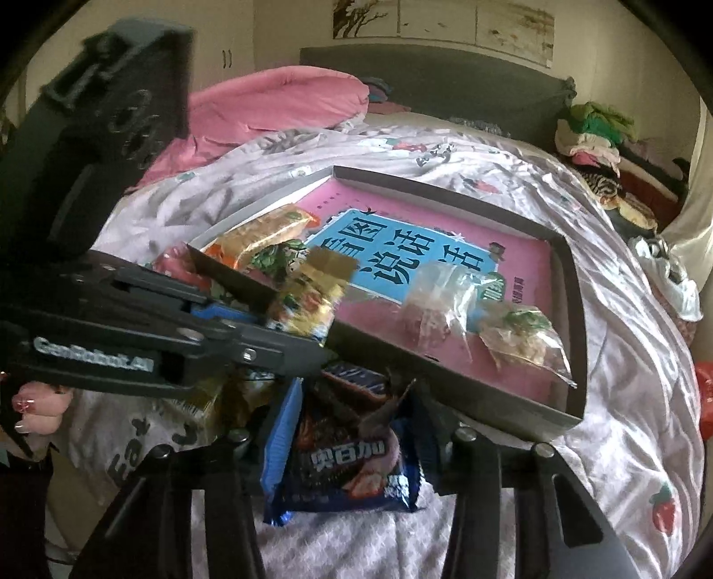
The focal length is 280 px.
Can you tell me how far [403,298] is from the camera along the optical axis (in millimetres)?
192

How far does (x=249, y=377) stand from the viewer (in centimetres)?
12.1

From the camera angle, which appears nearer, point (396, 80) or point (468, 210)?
point (468, 210)

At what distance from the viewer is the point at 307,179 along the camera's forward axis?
0.979 feet

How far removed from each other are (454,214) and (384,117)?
1294mm

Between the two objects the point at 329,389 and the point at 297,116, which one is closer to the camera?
the point at 329,389

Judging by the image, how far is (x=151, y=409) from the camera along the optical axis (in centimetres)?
13.1

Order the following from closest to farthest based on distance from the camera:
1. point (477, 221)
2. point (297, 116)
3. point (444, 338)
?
point (444, 338), point (477, 221), point (297, 116)

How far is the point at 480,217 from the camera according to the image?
0.27 metres

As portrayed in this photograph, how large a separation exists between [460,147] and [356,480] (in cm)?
71.0

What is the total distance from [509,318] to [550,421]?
6.4 cm

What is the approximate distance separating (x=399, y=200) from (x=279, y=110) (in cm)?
60.9

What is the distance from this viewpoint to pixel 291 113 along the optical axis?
0.64 m

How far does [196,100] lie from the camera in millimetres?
514

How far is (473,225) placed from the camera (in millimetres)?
274

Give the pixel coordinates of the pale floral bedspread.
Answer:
(624, 401)

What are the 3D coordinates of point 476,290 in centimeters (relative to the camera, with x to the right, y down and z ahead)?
(7.1, -1.2, 14.7)

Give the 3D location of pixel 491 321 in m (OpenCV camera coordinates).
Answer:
(0.079, 0.006, 0.144)
